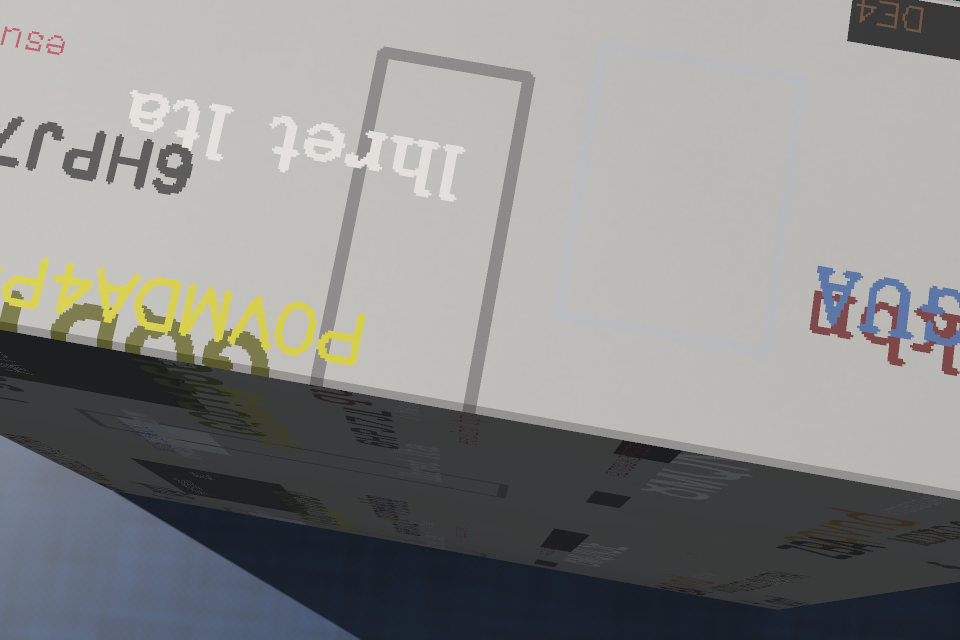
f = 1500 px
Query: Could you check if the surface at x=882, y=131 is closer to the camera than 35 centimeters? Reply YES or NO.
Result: YES
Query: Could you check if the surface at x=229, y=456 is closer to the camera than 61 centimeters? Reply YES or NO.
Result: YES
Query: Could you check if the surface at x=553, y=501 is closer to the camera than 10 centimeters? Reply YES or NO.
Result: NO
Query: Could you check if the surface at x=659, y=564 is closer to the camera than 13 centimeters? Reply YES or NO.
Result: NO
